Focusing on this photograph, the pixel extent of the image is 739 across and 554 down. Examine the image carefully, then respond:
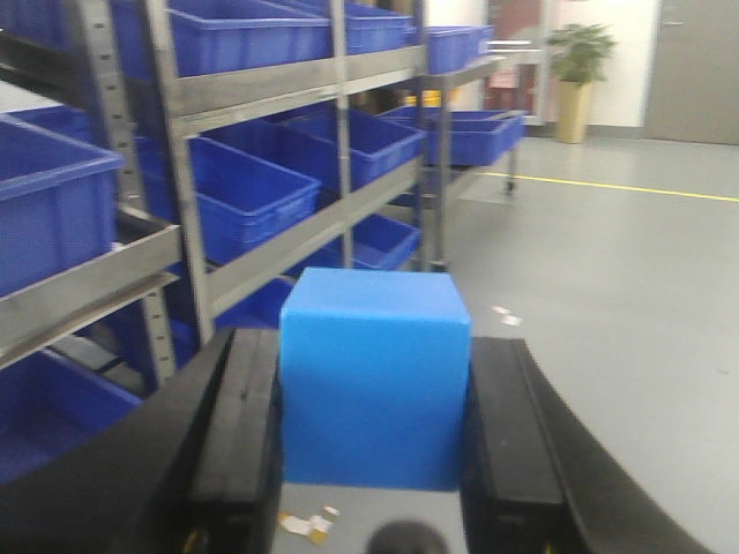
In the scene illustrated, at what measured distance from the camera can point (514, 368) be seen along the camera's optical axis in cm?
10.2

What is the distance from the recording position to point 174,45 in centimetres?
116.3

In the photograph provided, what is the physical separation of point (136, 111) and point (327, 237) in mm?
652

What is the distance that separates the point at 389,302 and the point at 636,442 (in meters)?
1.670

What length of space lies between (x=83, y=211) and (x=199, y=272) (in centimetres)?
34.8

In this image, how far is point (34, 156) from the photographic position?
92.7 cm

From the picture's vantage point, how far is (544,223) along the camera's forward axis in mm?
3037

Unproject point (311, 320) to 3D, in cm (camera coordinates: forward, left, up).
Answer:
(10.0, 0.9, -1.2)

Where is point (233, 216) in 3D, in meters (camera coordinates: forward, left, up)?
(1.283, 0.291, 0.082)

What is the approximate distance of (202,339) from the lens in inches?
48.28

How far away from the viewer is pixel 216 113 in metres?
1.201

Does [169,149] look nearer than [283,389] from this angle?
No

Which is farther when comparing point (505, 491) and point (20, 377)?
point (20, 377)

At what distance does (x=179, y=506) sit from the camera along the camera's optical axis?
75mm

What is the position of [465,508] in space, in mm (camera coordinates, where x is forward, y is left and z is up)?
(101, -18, -45)

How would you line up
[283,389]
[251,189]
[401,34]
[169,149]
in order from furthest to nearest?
[401,34]
[251,189]
[169,149]
[283,389]

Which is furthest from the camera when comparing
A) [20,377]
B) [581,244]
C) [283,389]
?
[581,244]

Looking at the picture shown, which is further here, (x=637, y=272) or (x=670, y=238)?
(x=670, y=238)

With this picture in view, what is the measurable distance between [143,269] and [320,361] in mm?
992

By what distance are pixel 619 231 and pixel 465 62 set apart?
1.146m

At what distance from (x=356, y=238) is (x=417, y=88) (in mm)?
654

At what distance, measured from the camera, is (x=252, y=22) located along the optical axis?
119.6 cm

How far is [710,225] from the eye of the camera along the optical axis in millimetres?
2927
